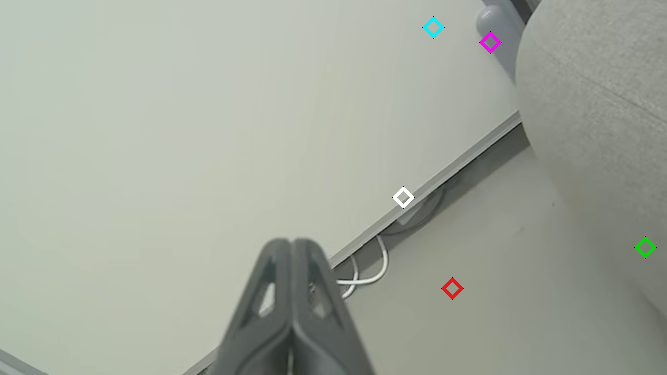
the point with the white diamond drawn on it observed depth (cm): 80.8
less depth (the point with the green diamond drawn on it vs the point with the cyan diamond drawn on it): point with the green diamond drawn on it
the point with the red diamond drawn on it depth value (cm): 72.9
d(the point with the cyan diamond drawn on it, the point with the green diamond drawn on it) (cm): 46.0
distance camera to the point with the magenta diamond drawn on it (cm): 70.8
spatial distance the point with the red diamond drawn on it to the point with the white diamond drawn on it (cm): 16.7
